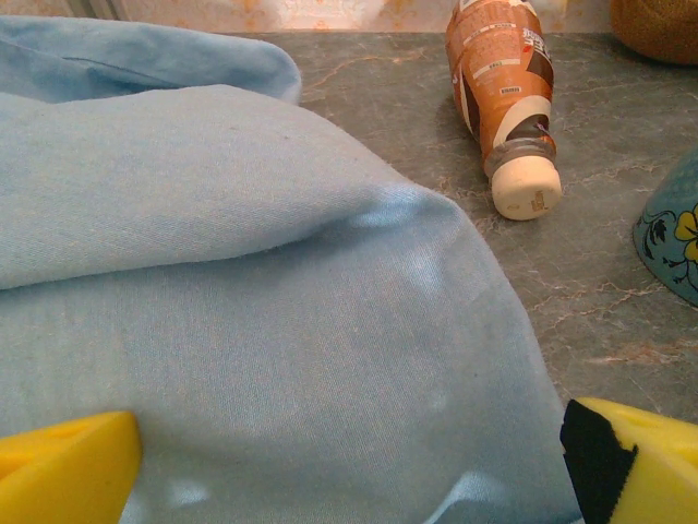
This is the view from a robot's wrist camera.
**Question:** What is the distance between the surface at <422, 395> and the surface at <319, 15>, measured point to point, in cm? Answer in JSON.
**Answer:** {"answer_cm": 40.5}

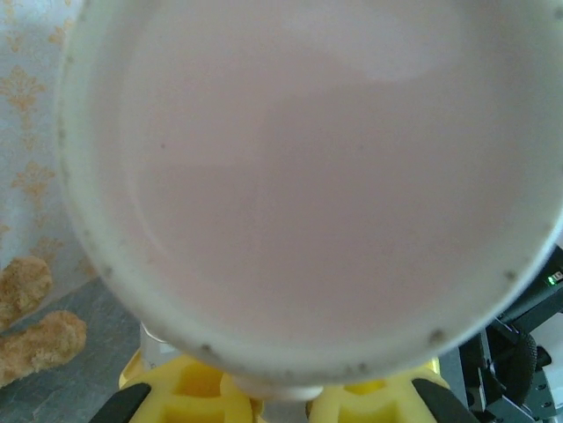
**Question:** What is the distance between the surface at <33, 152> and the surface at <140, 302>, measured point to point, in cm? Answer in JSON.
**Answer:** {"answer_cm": 55.1}

